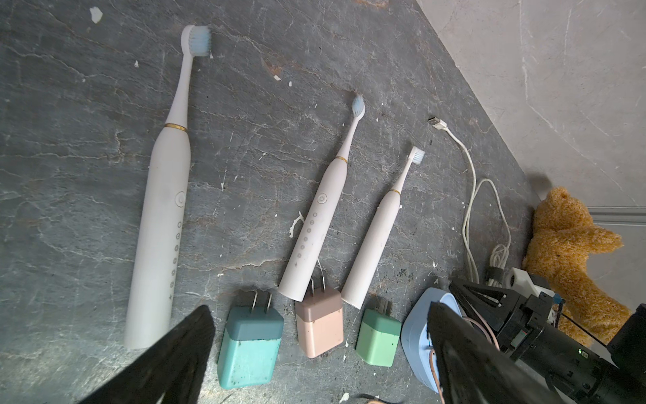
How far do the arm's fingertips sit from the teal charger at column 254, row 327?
10.7 cm
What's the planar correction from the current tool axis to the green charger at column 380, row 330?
right: 6.2 cm and down: 14.4 cm
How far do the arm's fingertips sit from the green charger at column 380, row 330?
18.2 cm
